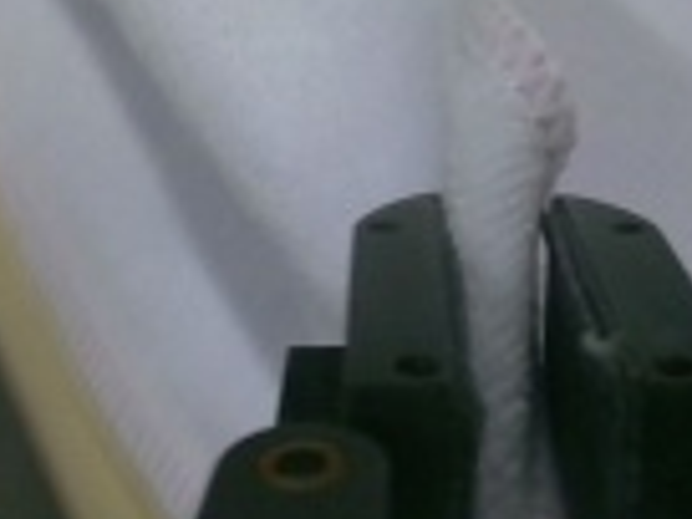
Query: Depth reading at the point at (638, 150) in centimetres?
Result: 18.1 centimeters
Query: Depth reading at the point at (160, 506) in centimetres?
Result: 17.1 centimeters
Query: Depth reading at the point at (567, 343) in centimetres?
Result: 8.7 centimeters
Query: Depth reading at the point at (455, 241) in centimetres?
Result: 10.5 centimeters
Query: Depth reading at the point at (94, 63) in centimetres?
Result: 19.9 centimeters
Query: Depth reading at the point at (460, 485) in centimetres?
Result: 7.7 centimeters
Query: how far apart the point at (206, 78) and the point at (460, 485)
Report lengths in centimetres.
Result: 10.3 centimeters
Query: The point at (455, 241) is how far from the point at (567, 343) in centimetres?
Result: 2.0 centimeters
